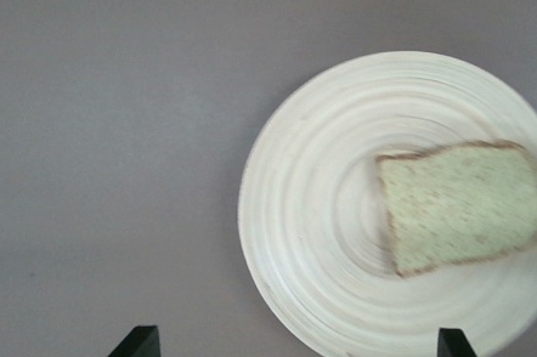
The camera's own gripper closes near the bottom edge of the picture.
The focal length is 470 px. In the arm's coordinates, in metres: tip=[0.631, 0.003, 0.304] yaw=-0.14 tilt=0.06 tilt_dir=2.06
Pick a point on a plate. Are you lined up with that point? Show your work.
Plate: at (312, 215)
Going straight down, the gripper lands at: (329, 229)
Gap right in the picture ≈ -0.016 m
Gap up in the picture ≈ 0.014 m
Picture right, in the arm's axes = (cos(yaw), sin(yaw)) = (cos(-0.14), sin(-0.14)) = (0.990, -0.140)
Picture up, in the arm's axes = (-sin(yaw), cos(yaw)) = (0.140, 0.990)
Move = gap right × picture right + gap up × picture up = -0.016 × (0.990, -0.140) + 0.014 × (0.140, 0.990) = (-0.014, 0.016) m
Goal = tip + move = (0.631, 0.003) + (-0.014, 0.016) = (0.617, 0.019) m
Length of the move = √((-0.014)² + 0.016²) = 0.021 m
Lined up (within 0.02 m)? 0.021 ≥ 0.02, so no
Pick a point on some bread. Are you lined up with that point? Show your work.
Bread: at (465, 203)
Going straight down, the gripper lands at: (329, 229)
Gap right in the picture ≈ 0.126 m
Gap up in the picture ≈ 0.026 m
Picture right, in the arm's axes = (cos(yaw), sin(yaw)) = (cos(-0.14), sin(-0.14)) = (0.990, -0.140)
Picture up, in the arm's axes = (-sin(yaw), cos(yaw)) = (0.140, 0.990)
Move = gap right × picture right + gap up × picture up = 0.126 × (0.990, -0.140) + 0.026 × (0.140, 0.990) = (0.128, 0.008) m
Goal = tip + move = (0.631, 0.003) + (0.128, 0.008) = (0.759, 0.011) m
Length of the move = √(0.128² + 0.008²) = 0.128 m
Lined up (within 0.02 m)? 0.128 ≥ 0.02, so no
